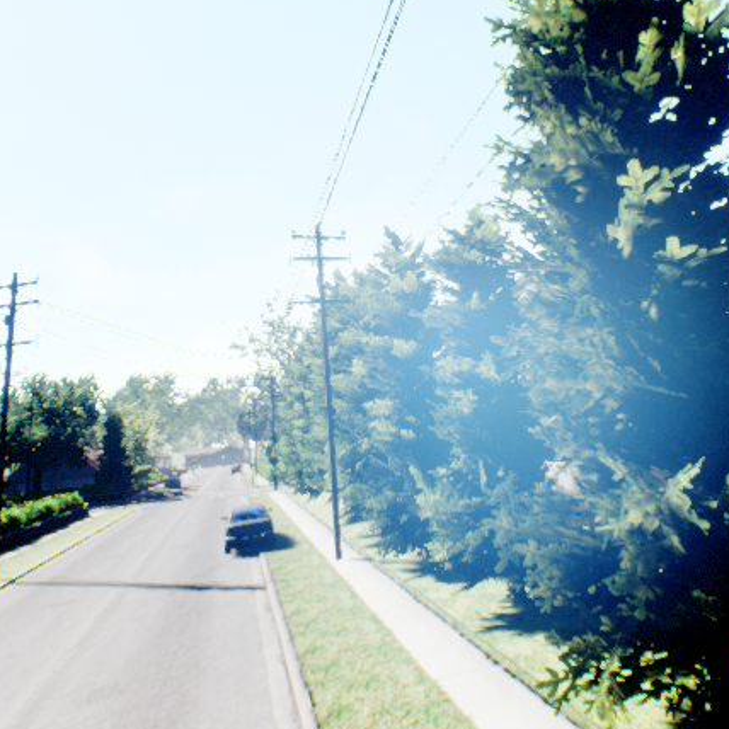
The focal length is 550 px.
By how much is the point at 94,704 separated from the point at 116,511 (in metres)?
40.3

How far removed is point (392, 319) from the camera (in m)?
17.5

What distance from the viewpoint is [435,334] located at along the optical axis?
17.5 m

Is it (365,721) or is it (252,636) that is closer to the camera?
(365,721)

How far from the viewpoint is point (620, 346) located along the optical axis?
6827 millimetres

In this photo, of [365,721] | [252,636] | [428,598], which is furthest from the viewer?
[428,598]

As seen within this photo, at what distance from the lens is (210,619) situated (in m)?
14.3

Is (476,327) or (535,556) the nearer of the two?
(535,556)

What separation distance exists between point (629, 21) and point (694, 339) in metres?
4.85

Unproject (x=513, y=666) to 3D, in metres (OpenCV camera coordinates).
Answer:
(2.46, 4.83, 9.31)

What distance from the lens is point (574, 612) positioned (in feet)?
38.6

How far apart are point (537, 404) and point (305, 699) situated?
228 inches

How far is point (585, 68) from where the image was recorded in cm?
709

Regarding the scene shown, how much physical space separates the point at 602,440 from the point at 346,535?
59.8ft

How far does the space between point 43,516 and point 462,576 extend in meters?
32.3

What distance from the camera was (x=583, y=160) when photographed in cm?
705

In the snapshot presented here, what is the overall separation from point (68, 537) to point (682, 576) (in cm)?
3428

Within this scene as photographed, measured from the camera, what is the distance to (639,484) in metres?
5.67

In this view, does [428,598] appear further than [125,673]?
Yes

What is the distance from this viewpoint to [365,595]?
14488 millimetres

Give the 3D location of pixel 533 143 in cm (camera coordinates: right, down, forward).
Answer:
(246, -319, 740)

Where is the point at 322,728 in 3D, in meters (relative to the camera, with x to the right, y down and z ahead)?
(-0.53, 4.92, 8.14)

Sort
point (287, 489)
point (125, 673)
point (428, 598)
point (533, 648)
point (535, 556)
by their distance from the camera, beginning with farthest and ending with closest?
point (287, 489), point (428, 598), point (125, 673), point (533, 648), point (535, 556)
